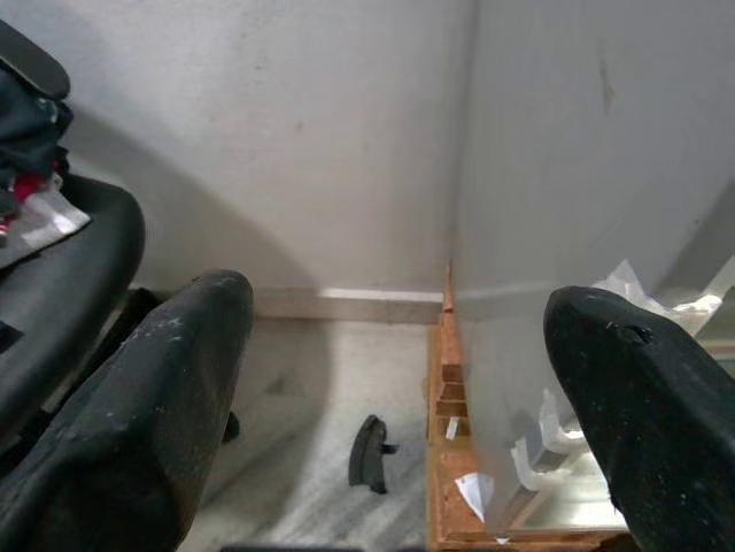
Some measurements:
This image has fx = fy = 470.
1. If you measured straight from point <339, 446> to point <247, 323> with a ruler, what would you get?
0.776 metres
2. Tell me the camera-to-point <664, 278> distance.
0.168 metres
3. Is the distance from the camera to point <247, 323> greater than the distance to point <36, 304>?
no
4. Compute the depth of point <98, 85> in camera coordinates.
0.625 metres
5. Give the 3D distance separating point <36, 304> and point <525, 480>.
0.475 metres
